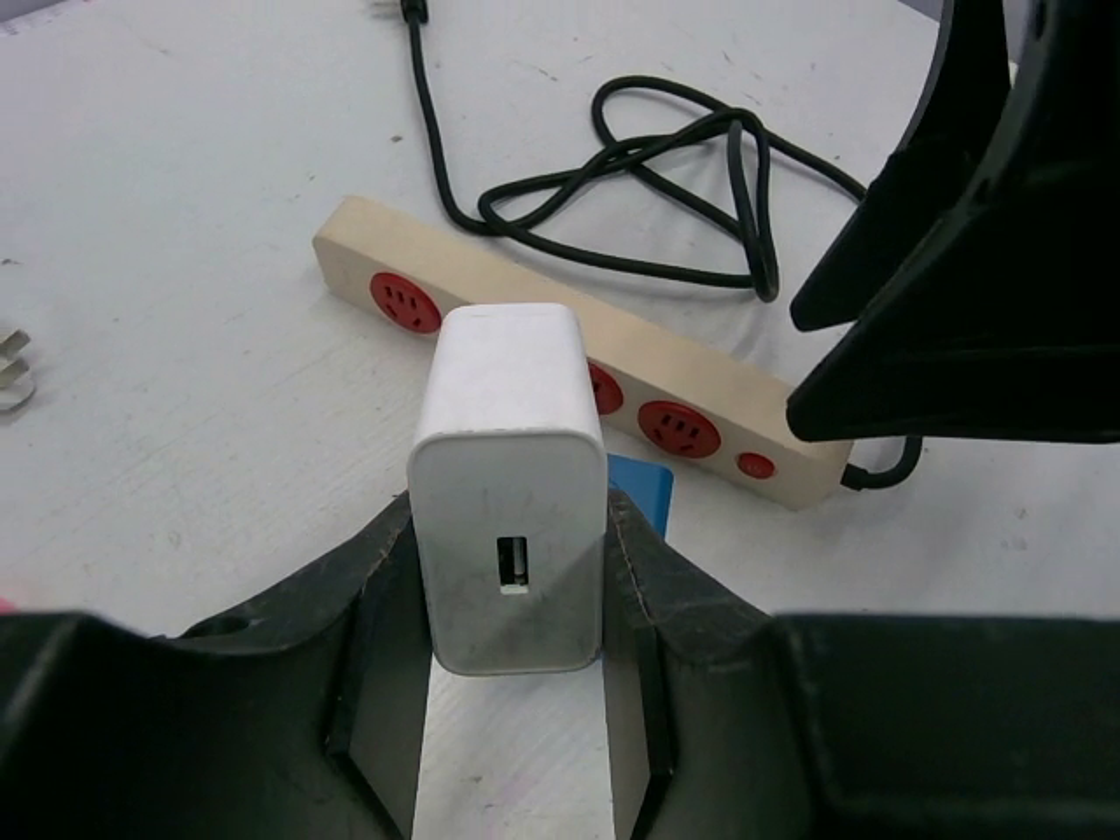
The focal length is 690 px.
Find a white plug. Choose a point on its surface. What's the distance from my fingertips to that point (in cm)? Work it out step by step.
Where the fingertips would meet: at (522, 504), depth ≈ 14.9 cm
White plug: at (508, 462), depth ≈ 10.8 cm
Ahead = object depth - fingertip depth = 10.8 - 14.9 = -4.1 cm
Right of the fingertips ≈ -0.1 cm
Down from the fingertips ≈ -1.1 cm
Total distance = sqrt(ahead^2 + right^2 + down^2) = sqrt((-4.1)^2 + (-0.1)^2 + (-1.1)^2) = 4.2 cm
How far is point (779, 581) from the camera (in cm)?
28.8
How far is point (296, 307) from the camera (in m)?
0.335
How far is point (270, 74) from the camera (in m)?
0.418
